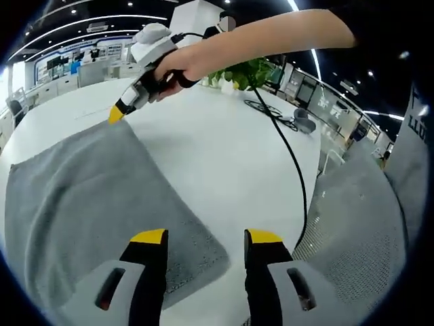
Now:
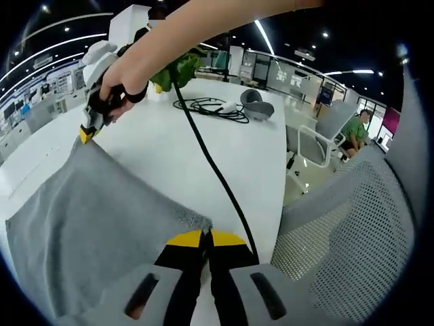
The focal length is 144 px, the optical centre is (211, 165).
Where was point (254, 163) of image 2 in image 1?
[302, 153]
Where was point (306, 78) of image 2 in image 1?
[346, 111]
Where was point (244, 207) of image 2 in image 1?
[299, 168]
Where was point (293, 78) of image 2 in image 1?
[333, 108]
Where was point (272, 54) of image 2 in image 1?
[319, 79]
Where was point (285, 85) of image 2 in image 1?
[325, 113]
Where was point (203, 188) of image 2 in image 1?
[279, 152]
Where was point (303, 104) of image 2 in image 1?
[337, 136]
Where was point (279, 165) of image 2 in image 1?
[315, 160]
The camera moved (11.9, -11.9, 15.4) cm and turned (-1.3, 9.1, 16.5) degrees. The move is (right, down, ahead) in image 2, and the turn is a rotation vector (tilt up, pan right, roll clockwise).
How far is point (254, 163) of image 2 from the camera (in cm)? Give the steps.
Same point in image 1: (302, 153)
Lens distortion: too large to triangulate
Estimated depth ≈ 29.5 cm
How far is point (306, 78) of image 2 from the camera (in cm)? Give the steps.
Same point in image 1: (346, 111)
Lens distortion: too large to triangulate
Estimated depth ≈ 399.9 cm
